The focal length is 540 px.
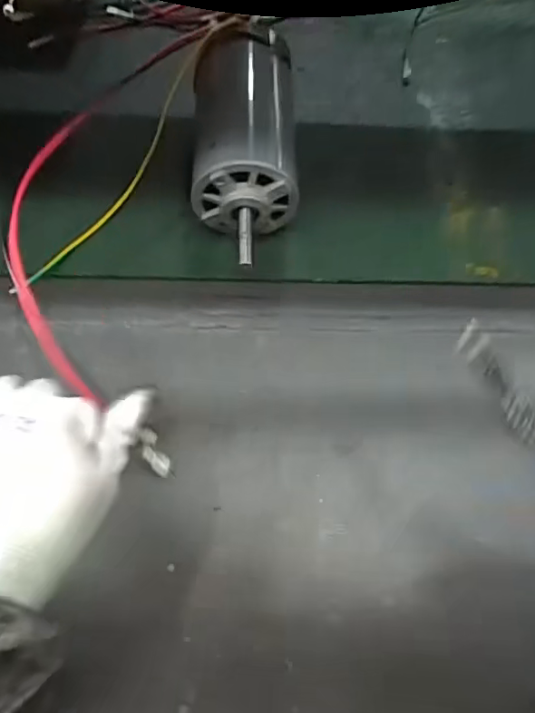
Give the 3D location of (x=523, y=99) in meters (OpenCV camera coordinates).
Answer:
(0.250, -0.251, 0.529)

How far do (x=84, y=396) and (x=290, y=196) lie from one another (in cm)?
21.2

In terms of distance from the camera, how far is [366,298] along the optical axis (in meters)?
0.423

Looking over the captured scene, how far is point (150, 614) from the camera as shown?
1.092ft

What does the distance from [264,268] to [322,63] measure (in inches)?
9.69

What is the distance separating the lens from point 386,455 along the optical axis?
0.379 m

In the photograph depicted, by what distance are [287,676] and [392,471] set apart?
14.4cm

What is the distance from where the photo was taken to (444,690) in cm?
32.4

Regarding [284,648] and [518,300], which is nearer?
[284,648]

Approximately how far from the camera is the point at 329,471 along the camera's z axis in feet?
1.230

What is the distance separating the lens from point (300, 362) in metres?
0.402

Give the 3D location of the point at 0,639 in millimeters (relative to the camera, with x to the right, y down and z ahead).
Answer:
(-118, 125, 239)

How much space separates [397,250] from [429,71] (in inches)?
8.90

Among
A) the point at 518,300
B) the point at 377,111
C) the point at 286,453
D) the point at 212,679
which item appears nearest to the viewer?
the point at 212,679

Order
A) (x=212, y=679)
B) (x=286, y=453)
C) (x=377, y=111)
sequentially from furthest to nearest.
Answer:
(x=377, y=111), (x=286, y=453), (x=212, y=679)

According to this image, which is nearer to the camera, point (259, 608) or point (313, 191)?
point (259, 608)

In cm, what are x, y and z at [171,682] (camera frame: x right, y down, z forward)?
(-5.7, 19.4, 32.2)

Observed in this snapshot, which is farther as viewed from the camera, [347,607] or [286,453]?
[286,453]

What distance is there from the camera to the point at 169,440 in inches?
14.81

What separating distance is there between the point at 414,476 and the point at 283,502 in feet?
0.303

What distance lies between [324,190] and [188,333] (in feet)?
0.545

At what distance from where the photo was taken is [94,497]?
28.3 centimetres

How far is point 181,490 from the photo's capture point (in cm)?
36.5
